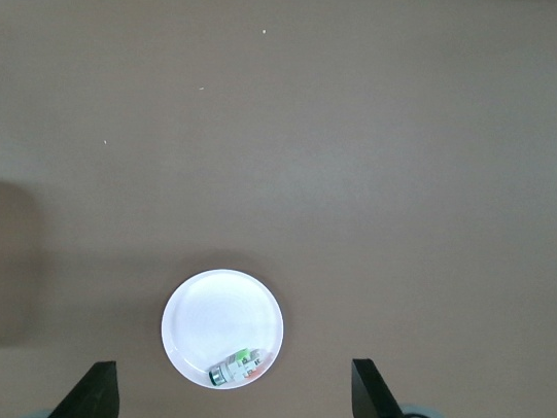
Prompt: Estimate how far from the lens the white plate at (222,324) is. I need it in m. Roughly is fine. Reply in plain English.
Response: It's roughly 0.61 m from the lens.

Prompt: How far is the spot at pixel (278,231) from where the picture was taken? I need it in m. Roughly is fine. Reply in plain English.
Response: 0.62 m.

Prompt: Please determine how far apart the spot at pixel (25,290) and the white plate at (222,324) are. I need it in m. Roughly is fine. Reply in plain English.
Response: roughly 0.31 m

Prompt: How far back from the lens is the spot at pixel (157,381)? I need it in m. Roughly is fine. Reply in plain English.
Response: Roughly 0.61 m.

